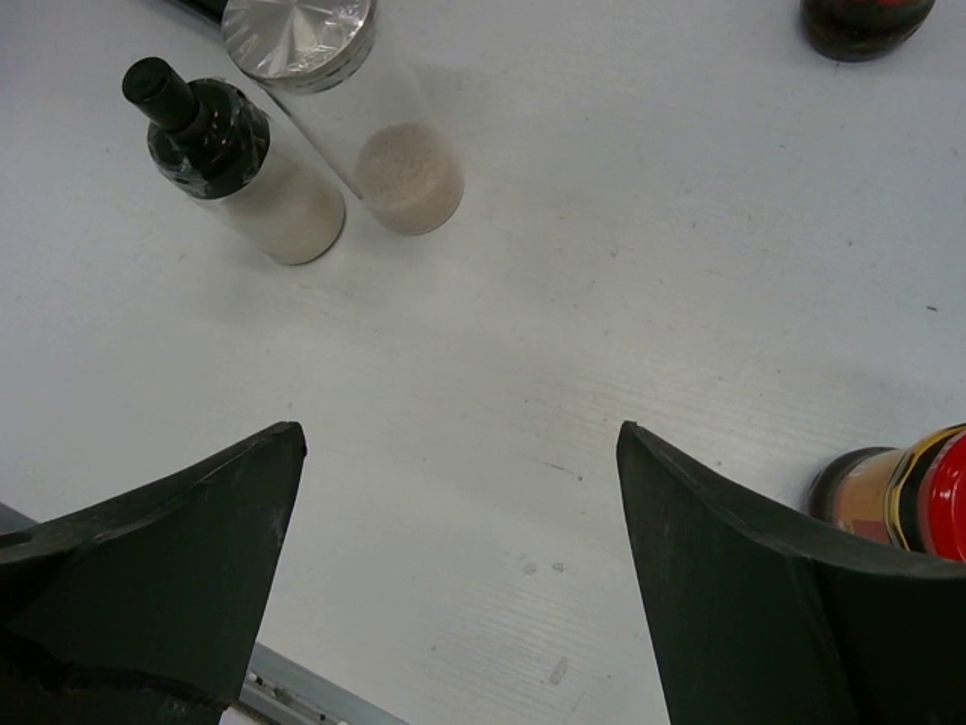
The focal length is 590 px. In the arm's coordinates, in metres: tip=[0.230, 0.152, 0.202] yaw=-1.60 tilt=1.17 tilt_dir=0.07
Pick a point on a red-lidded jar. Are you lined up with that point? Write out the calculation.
Red-lidded jar: at (897, 497)
Spot straight below the gripper: (551, 490)
Gap right in the picture ≈ 0.126 m
Gap up in the picture ≈ -0.011 m
Picture right, in the arm's axes = (cos(yaw), sin(yaw)) = (cos(-1.60), sin(-1.60)) = (-0.029, -1.000)
Picture up, in the arm's axes = (-sin(yaw), cos(yaw)) = (1.000, -0.029)
Move = gap right × picture right + gap up × picture up = 0.126 × (-0.029, -1.000) + (-0.011) × (1.000, -0.029) = (-0.015, -0.126) m
Goal = tip + move = (0.230, 0.152) + (-0.015, -0.126) = (0.215, 0.026) m
Length of the move = √((-0.015)² + (-0.126)²) = 0.127 m
Lined up (within 0.02 m)? 0.127 ≥ 0.02, so no
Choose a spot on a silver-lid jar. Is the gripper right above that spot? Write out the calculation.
Silver-lid jar: at (323, 56)
Spot straight below the gripper: (551, 490)
Gap right in the picture ≈ -0.067 m
Gap up in the picture ≈ 0.158 m
Picture right, in the arm's axes = (cos(yaw), sin(yaw)) = (cos(-1.60), sin(-1.60)) = (-0.029, -1.000)
Picture up, in the arm's axes = (-sin(yaw), cos(yaw)) = (1.000, -0.029)
Move = gap right × picture right + gap up × picture up = -0.067 × (-0.029, -1.000) + 0.158 × (1.000, -0.029) = (0.160, 0.062) m
Goal = tip + move = (0.230, 0.152) + (0.160, 0.062) = (0.390, 0.214) m
Length of the move = √(0.160² + 0.062²) = 0.172 m
Lined up (within 0.02 m)? 0.172 ≥ 0.02, so no
